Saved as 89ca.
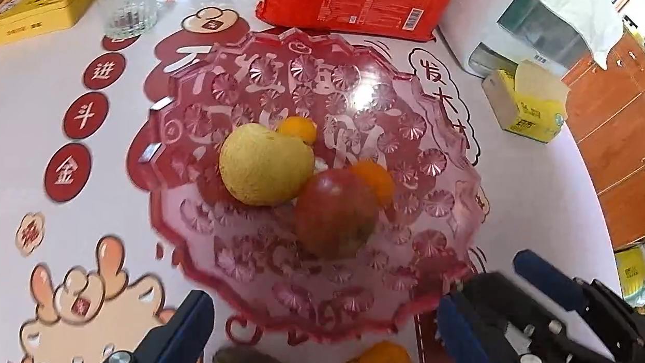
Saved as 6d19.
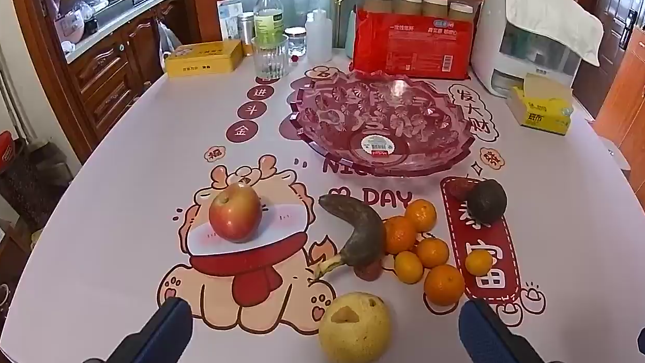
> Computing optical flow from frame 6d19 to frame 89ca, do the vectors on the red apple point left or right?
Right.
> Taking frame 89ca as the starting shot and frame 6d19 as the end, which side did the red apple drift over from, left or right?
Right.
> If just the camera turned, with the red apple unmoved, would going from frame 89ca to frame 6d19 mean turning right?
Yes.
